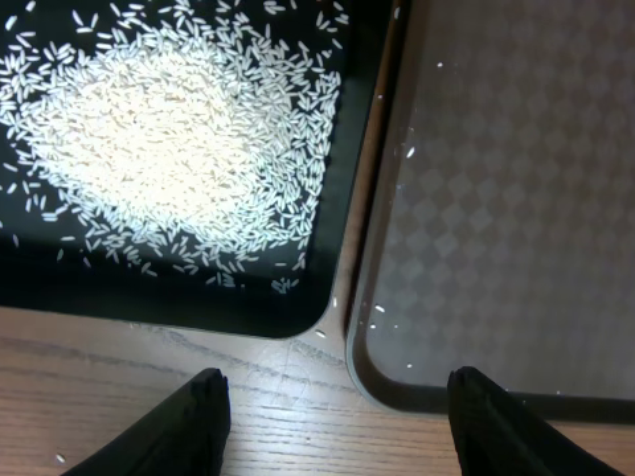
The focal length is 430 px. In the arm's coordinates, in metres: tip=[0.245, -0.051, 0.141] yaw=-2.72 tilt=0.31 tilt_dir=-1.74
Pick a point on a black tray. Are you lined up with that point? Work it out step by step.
Black tray: at (19, 278)
Going straight down, the gripper lands at: (286, 247)
Error right in the image ≈ -0.134 m
Error up in the image ≈ -0.011 m
Image right, in the arm's axes = (cos(yaw), sin(yaw)) = (cos(-2.72), sin(-2.72)) = (-0.912, -0.409)
Image up, in the arm's axes = (-sin(yaw), cos(yaw)) = (0.409, -0.912)
Move = error right × image right + error up × image up = -0.134 × (-0.912, -0.409) + (-0.011) × (0.409, -0.912) = (0.118, 0.065) m
New position = tip + move = (0.245, -0.051) + (0.118, 0.065) = (0.363, 0.014) m
Length of the move = √(0.118² + 0.065²) = 0.135 m
Lined up (within 0.02 m)? 0.135 ≥ 0.02, so no
